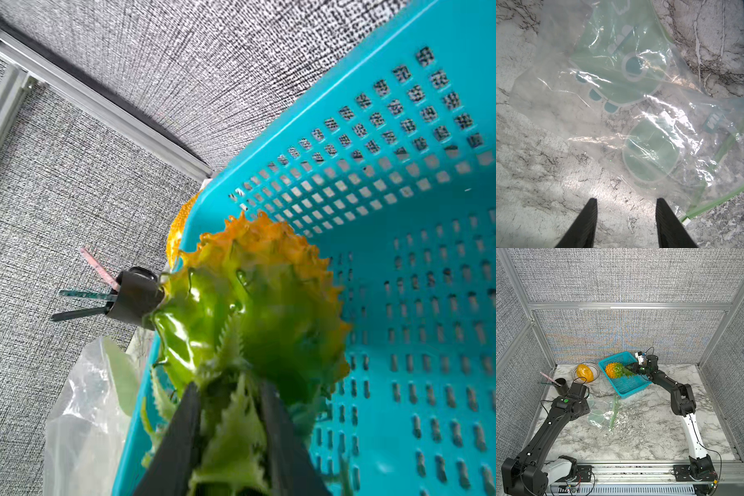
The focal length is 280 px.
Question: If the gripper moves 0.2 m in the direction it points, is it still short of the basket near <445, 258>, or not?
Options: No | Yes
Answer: No

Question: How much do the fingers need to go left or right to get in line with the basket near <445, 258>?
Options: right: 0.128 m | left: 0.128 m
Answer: right: 0.128 m

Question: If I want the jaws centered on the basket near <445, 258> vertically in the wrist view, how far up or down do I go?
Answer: Up: 0.005 m

